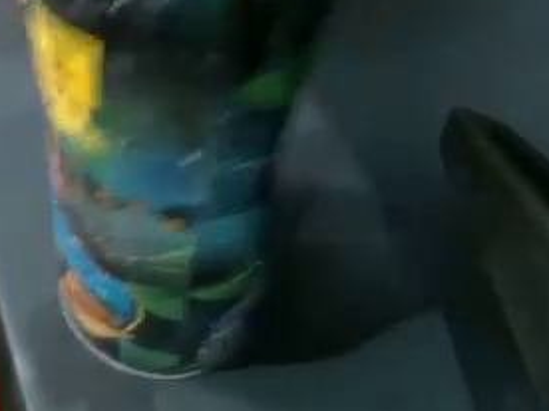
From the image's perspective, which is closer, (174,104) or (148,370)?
(174,104)

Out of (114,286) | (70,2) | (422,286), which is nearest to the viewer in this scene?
(70,2)

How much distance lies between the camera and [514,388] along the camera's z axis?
0.732ft

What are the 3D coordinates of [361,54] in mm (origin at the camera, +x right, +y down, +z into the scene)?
(36, -66, 288)

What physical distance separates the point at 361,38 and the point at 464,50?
4.3cm

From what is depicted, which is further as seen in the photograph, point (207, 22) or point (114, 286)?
point (114, 286)

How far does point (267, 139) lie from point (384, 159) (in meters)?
0.153

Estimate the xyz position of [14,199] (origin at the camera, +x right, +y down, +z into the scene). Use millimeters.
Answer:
(-93, -2, 222)

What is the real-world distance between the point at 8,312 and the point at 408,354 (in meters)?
0.128

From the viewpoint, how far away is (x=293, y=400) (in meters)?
0.207

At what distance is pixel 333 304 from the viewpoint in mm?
226

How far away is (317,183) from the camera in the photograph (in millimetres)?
251

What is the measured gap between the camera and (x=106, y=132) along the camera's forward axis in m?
0.107

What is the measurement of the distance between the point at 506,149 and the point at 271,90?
0.039 metres

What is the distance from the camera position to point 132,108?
0.101 meters

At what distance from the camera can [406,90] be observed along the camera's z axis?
0.280 m

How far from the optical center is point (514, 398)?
22.1cm
